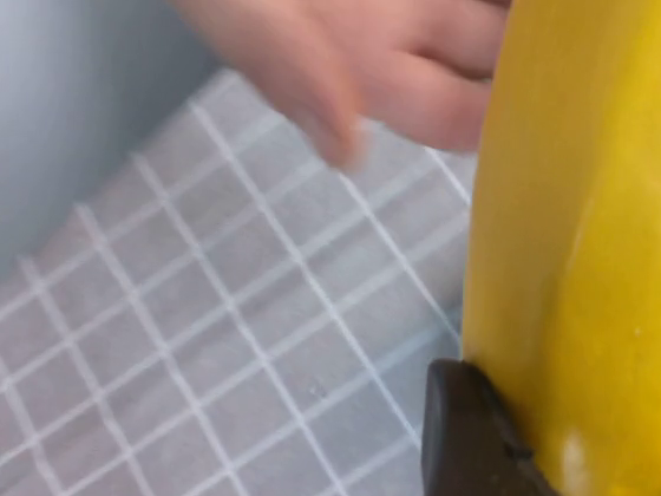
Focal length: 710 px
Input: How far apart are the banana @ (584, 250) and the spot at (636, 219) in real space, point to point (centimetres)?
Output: 0.7 cm.
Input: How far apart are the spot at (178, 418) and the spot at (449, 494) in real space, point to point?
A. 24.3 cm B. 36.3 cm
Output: B
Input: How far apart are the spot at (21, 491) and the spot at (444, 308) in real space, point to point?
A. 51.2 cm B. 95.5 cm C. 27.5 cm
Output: C
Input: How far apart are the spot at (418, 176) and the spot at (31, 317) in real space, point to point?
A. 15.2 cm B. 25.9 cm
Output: B
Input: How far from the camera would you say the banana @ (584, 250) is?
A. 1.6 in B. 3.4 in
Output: B
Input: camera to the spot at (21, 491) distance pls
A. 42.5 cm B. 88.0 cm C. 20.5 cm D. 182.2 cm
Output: A
